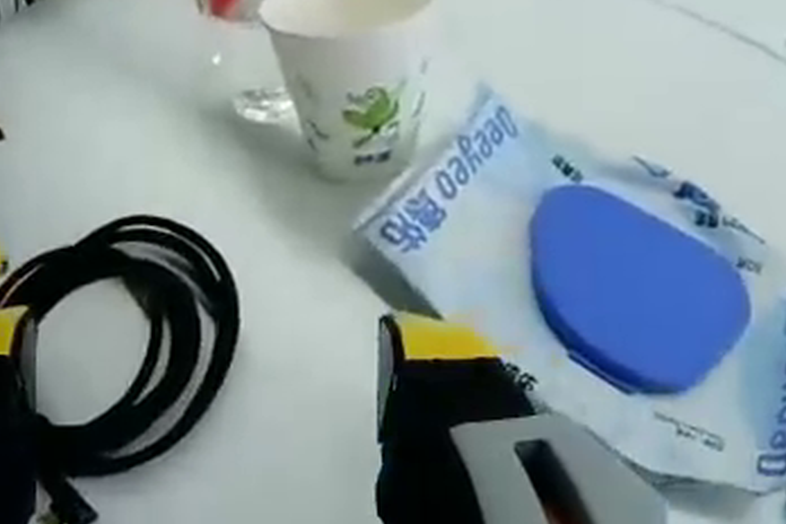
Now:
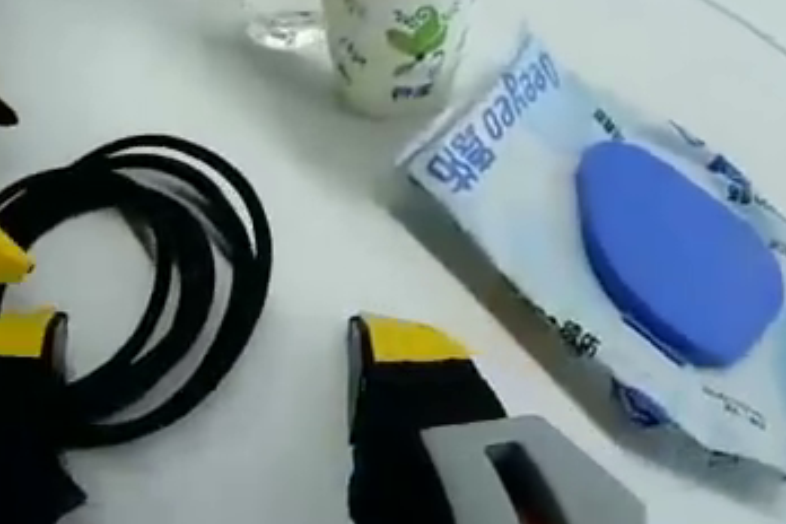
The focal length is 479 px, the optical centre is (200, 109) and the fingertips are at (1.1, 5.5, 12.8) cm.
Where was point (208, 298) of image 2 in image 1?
[195, 349]
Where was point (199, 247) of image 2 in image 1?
[187, 307]
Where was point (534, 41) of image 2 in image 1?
[492, 97]
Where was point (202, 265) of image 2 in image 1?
[189, 321]
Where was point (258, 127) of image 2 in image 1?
[242, 195]
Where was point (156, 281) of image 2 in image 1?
[151, 336]
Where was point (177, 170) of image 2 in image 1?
[169, 243]
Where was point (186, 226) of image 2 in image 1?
[176, 291]
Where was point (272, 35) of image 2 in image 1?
[254, 107]
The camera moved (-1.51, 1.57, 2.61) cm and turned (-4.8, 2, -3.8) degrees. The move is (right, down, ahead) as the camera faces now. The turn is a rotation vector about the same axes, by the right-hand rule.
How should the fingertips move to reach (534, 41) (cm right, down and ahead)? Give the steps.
In image 1: (492, 97)
Lens distortion: too large to triangulate
Depth ≈ 16.2 cm
Right of the camera ≈ 13.8 cm
Down from the camera ≈ -2.8 cm
Offset = (right, down, depth) - fingertips = (13.8, -2.8, 16.2) - (1.1, 5.5, 12.8) = (12.7, -8.3, 3.4) cm
Between the fingers? no
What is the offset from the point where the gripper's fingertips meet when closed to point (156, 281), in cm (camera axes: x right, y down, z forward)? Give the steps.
In image 1: (151, 336)
Lens distortion: too large to triangulate
Depth ≈ 13.6 cm
Right of the camera ≈ -1.3 cm
Down from the camera ≈ 5.1 cm
Offset = (right, down, depth) - fingertips = (-1.3, 5.1, 13.6) - (1.1, 5.5, 12.8) = (-2.4, -0.4, 0.8) cm
Between the fingers? maybe
